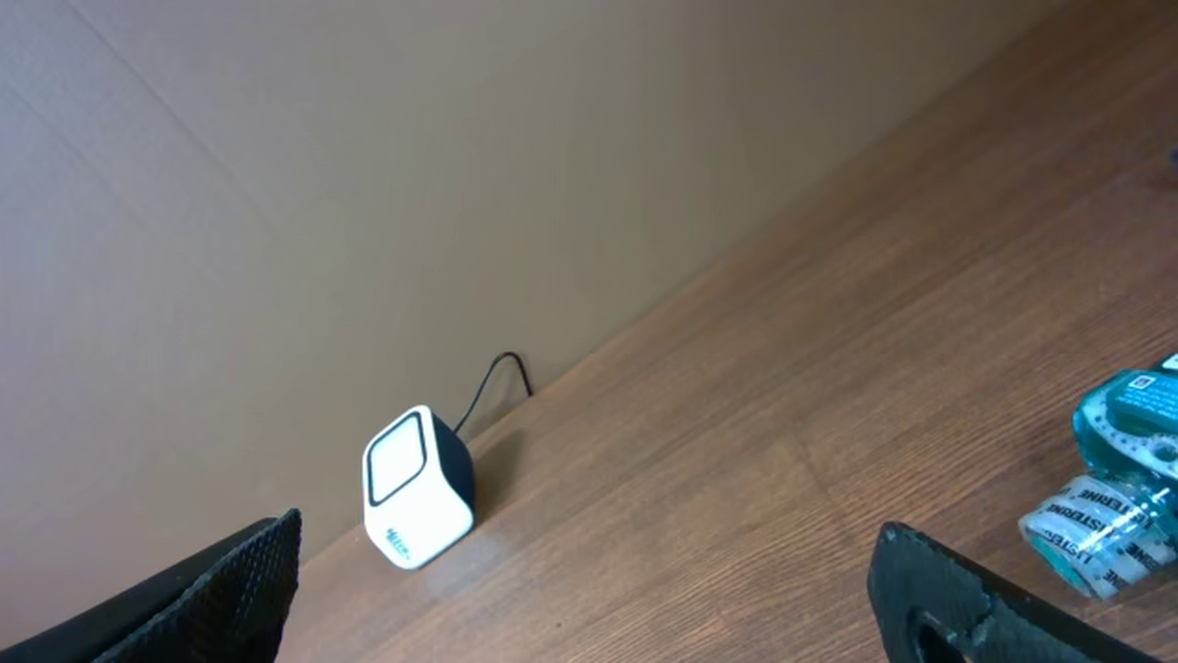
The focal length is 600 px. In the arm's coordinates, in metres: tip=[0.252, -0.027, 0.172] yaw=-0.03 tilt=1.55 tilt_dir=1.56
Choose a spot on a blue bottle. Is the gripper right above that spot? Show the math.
Blue bottle: at (1101, 527)
Where the gripper would land: below the picture
Offset right in the picture ~ 0.090 m
Offset up in the picture ~ 0.070 m
Picture right, in the arm's axes = (cos(yaw), sin(yaw)) = (cos(-0.03), sin(-0.03)) = (1.000, -0.030)
Picture up, in the arm's axes = (-sin(yaw), cos(yaw)) = (0.030, 1.000)
Move = offset right * picture right + offset up * picture up = 0.090 * (1.000, -0.030) + 0.070 * (0.030, 1.000) = (0.092, 0.067) m
New position = tip + move = (0.252, -0.027) + (0.092, 0.067) = (0.344, 0.040) m
Distance to move = sqrt(0.092**2 + 0.067**2) = 0.114 m
Lined up (within 0.02 m)? 0.114 >= 0.02, so no
